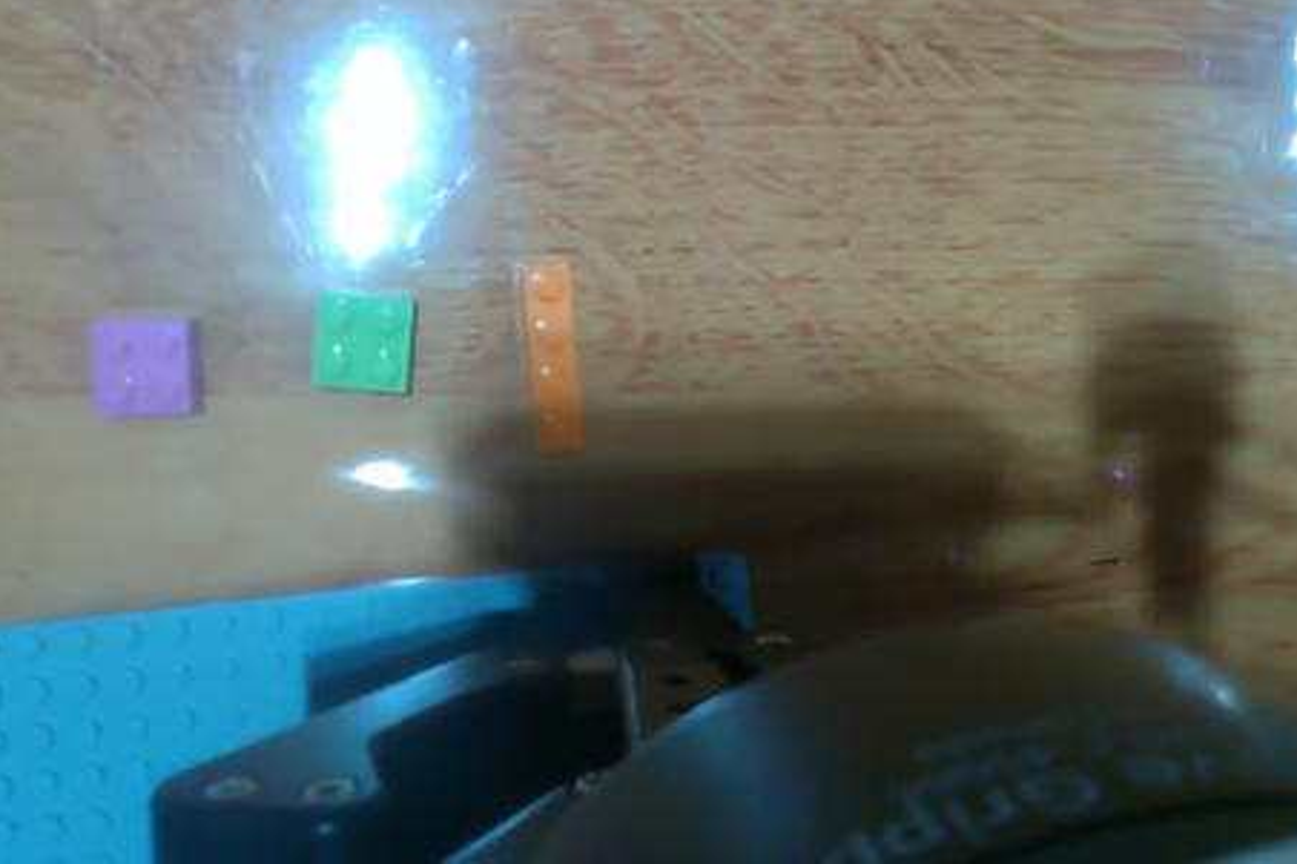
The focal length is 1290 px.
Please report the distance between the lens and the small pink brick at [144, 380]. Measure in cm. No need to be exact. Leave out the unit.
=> 22
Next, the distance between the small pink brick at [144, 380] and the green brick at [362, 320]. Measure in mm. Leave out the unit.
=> 37
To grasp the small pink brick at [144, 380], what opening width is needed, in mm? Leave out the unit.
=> 17
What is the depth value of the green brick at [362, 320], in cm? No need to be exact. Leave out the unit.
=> 22
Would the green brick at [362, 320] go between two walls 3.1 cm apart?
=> yes
